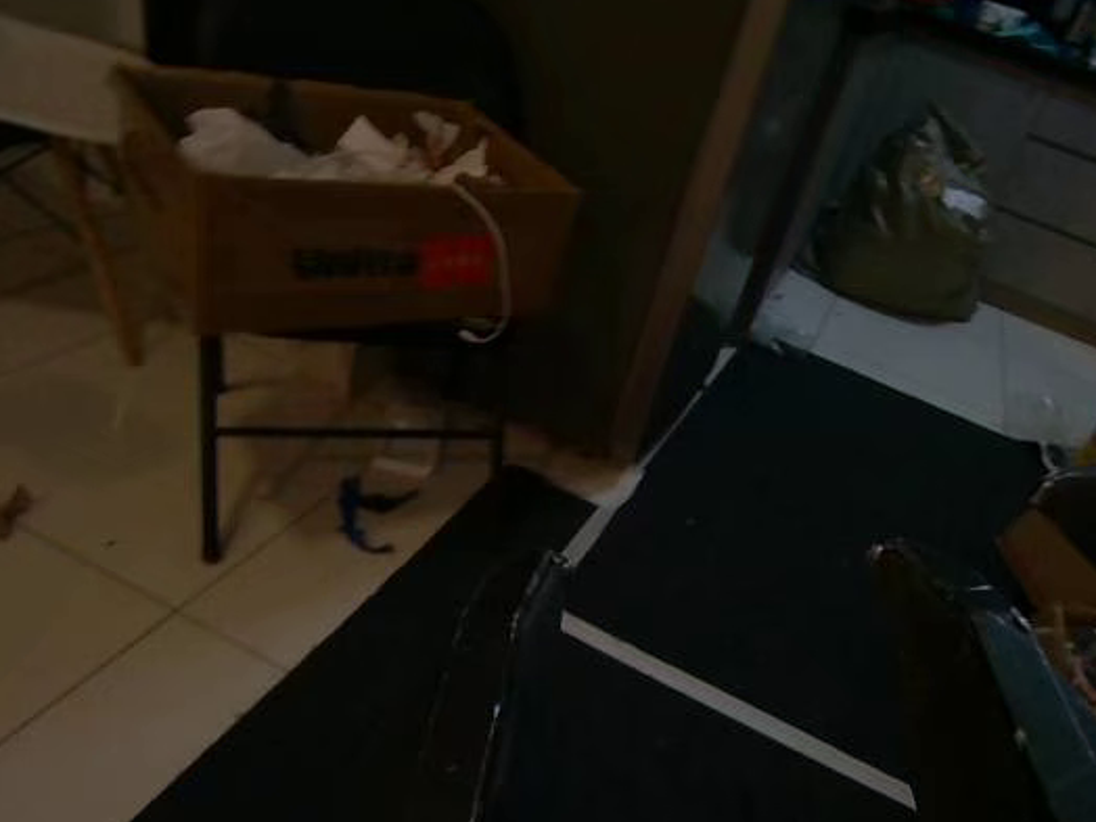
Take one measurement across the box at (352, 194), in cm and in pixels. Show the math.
Physical span ≈ 48.8 cm
Opposite edges: (132, 202), (573, 188)
Span in the image = √((573 − 132)² + (202 − 188)²) = 441 px
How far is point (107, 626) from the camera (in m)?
0.991
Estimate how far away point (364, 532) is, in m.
1.217
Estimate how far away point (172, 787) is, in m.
0.862
